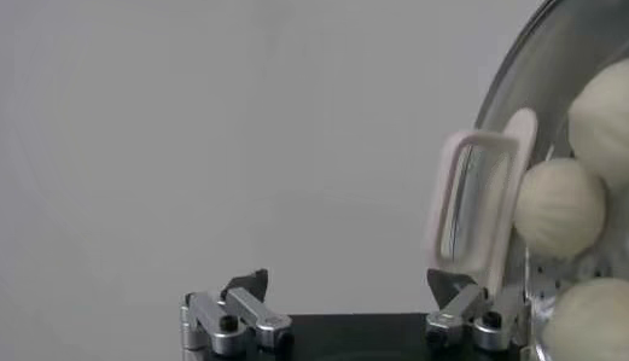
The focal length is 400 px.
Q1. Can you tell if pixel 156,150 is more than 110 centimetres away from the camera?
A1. no

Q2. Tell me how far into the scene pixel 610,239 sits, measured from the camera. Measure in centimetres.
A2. Estimated at 27.0 centimetres.

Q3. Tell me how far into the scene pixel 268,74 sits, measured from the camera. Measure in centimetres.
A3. It's roughly 56.6 centimetres from the lens.

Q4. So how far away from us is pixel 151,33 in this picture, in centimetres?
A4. Estimated at 57.4 centimetres.

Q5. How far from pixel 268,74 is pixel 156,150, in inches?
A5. Looks like 7.7 inches.

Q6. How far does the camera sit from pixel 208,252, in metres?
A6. I'd say 0.587 metres.

